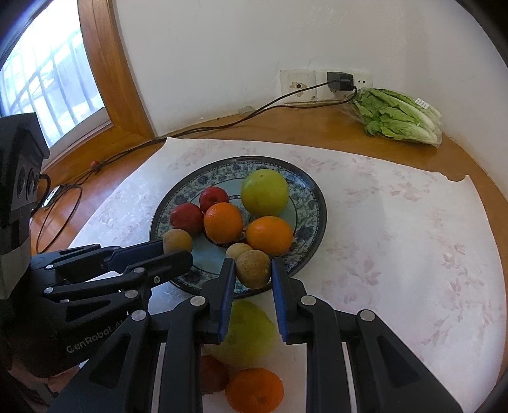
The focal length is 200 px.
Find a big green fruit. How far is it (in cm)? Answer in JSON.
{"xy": [265, 190], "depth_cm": 16.5}
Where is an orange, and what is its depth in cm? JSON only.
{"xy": [269, 234], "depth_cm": 14.7}
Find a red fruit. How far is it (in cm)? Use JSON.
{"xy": [212, 195], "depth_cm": 18.3}
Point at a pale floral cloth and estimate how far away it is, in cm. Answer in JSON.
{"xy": [408, 250], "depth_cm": 14.2}
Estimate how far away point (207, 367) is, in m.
0.091
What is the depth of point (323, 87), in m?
0.390
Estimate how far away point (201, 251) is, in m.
0.175
